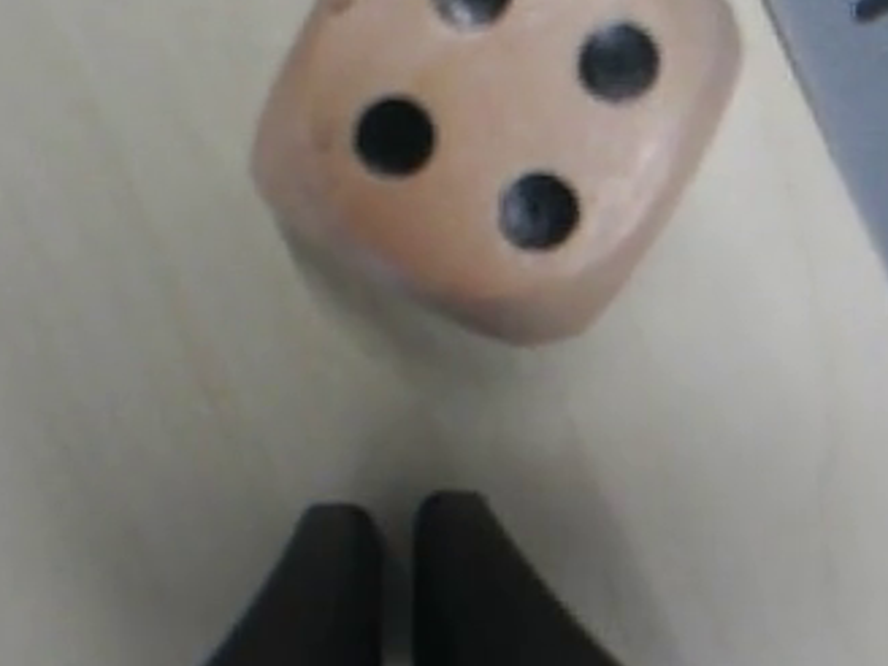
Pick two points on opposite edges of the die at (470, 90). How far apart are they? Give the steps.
True size: about 2.9 cm
Opposite edges: (312, 11), (677, 194)
Apparent size = sqrt((677 - 312)^2 + (194 - 11)^2) = 408 px
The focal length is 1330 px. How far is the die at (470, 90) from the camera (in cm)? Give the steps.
Distance from the camera = focal length * true size / apparent size = 1330 * 2.9 / 408 = 9.5 cm
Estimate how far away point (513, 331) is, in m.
0.097
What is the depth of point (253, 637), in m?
0.090
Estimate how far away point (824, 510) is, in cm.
12.2
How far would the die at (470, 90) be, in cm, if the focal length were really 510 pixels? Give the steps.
Distance from the camera = focal length * true size / apparent size = 510 * 2.9 / 408 = 3.6 cm
